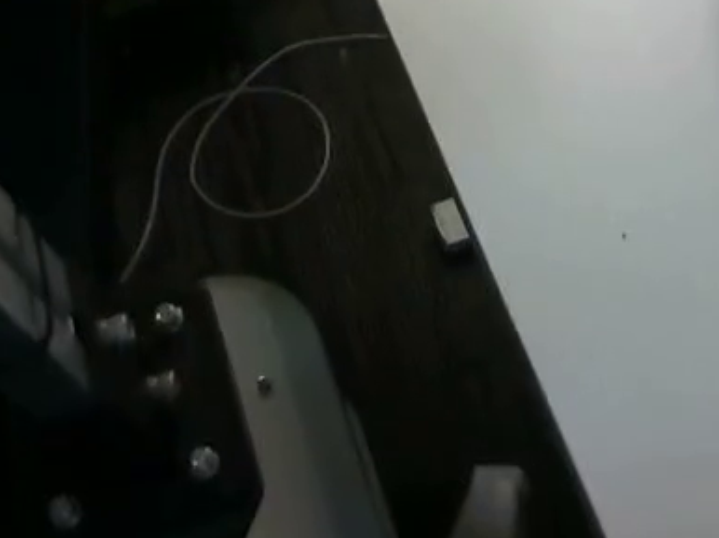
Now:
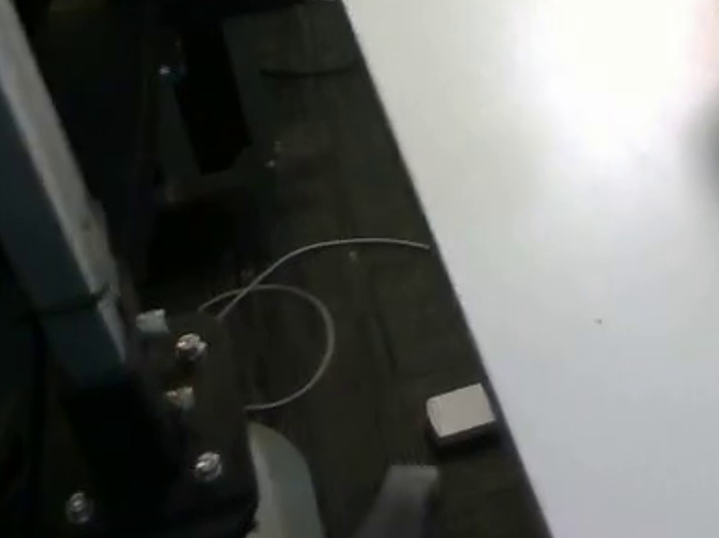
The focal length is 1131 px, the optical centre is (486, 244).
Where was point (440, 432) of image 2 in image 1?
[448, 239]
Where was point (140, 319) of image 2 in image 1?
[102, 328]
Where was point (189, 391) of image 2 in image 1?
[170, 377]
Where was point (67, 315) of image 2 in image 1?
[13, 367]
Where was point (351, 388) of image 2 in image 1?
[349, 195]
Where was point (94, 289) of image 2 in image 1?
[37, 337]
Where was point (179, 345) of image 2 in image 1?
[155, 318]
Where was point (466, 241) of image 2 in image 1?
[471, 139]
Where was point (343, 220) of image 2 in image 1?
[332, 12]
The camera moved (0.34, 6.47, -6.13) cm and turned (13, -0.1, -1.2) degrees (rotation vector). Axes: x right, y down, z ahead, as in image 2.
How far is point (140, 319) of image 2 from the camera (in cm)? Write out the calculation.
Same point in image 1: (102, 328)
Lens distortion: small
Corrected for the turn = (102, 328) rotated by (-13, 0.1, 1.2) degrees = (83, 586)
Disparity in y = 586 - 319 = 267 px
Pixels from centre = 586 - 244 = 342 px
Depth = (focal length * move down - pixels from centre * move ahead) / disparity = (1131 * 6.47 - 342 * (-6.13)) / 267 = (7317.57 - (-2096.46)) / 267 = 9414.03 / 267 = 35.3 cm
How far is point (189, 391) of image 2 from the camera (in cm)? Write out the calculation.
Same point in image 1: (170, 377)
Lens distortion: small
Corrected for the turn = (170, 377) rotated by (-13, 0.1, 1.2) degrees = (149, 642)
Disparity in y = 642 - 391 = 251 px
Pixels from centre = 642 - 244 = 398 px
Depth = (focal length * move down - pixels from centre * move ahead) / disparity = (1131 * 6.47 - 398 * (-6.13)) / 251 = (7317.57 - (-2439.74)) / 251 = 9757.31 / 251 = 38.9 cm
